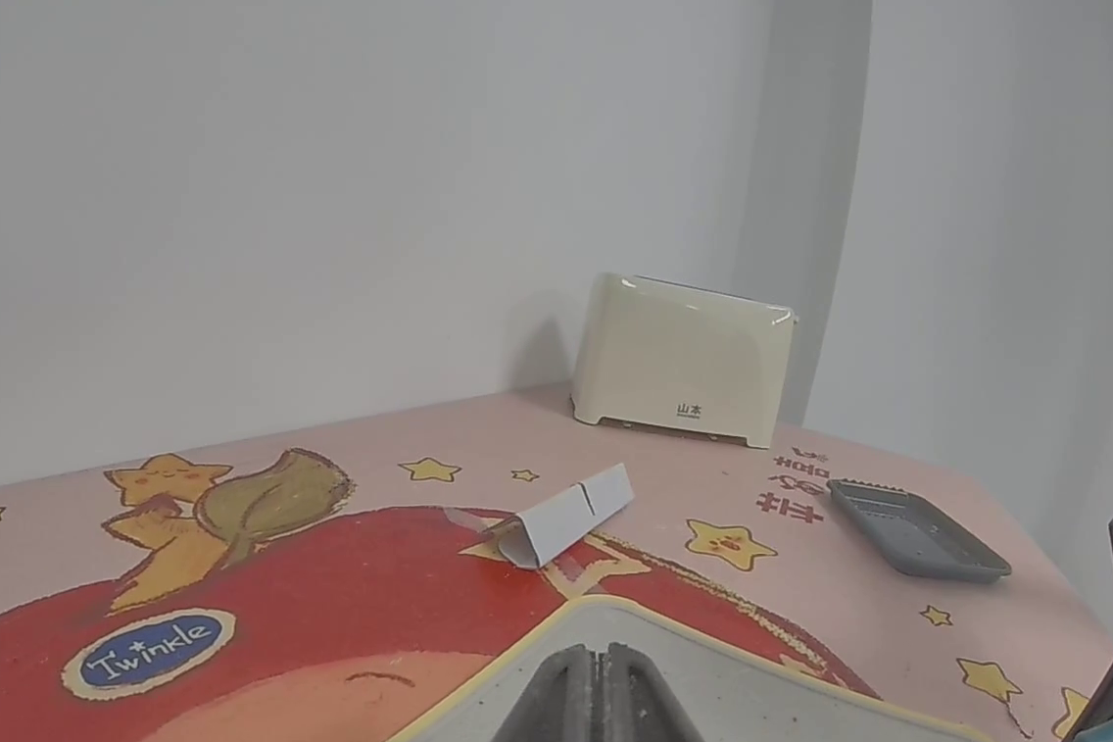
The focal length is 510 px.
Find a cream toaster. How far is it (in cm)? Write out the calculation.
Position in the image: (684, 383)
Edge pixels: (581, 343), (784, 384)
Apparent size = √((784 - 581)² + (384 - 343)²) = 207 px
Actual size ≈ 23.2 cm
Depth = focal length · actual size / apparent size = 510 · 23.2 / 207 = 57.2 cm
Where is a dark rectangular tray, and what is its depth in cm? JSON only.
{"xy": [919, 528], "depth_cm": 39.3}
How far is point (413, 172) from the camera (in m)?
0.398
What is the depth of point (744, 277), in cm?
130.8
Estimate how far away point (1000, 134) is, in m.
0.994
